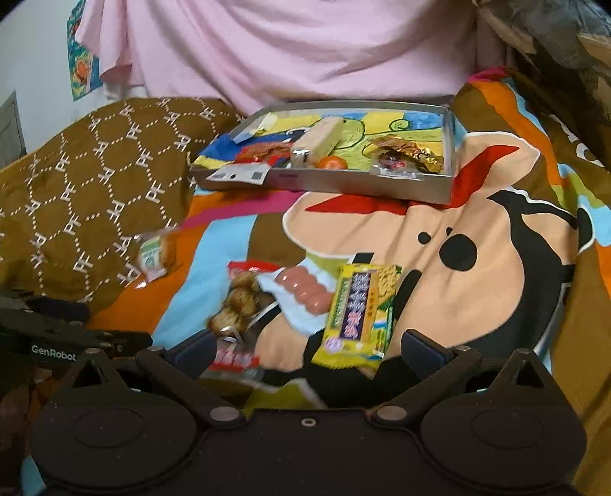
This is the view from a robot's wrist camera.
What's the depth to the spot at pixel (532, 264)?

The camera is 163 millimeters from the spot at pixel (532, 264).

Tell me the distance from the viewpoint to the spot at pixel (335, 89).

461 millimeters from the camera.

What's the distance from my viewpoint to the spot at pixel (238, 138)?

Maybe 450 millimeters.

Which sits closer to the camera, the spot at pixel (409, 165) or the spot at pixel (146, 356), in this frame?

Looks like the spot at pixel (146, 356).

